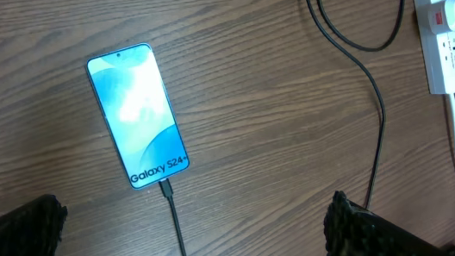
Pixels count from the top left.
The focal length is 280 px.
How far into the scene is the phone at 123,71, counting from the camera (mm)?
That's 315 millimetres.
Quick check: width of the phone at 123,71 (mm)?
About 74 millimetres, judging by the image.
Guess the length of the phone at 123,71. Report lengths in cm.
Estimated 15.5 centimetres.
